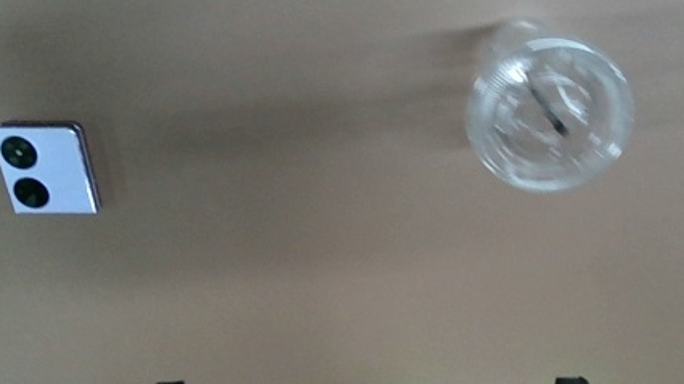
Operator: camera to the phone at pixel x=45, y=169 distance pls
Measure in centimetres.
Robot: Approximately 53.6 centimetres
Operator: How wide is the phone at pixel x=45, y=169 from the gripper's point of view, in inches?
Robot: Approximately 3.1 inches
